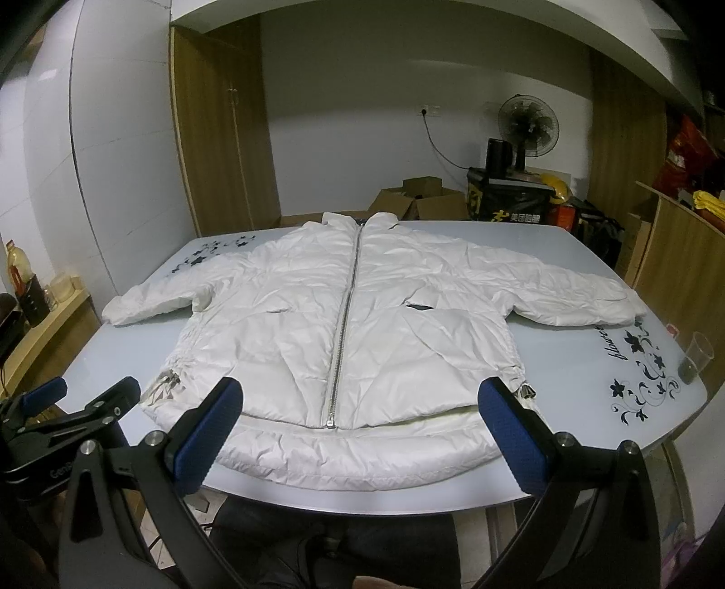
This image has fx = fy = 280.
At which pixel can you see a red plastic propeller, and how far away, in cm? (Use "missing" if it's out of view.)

missing

Point to the standing fan, then give the depth in cm. (Use "missing" if it's out of view.)

x=528, y=125, 129.5 cm

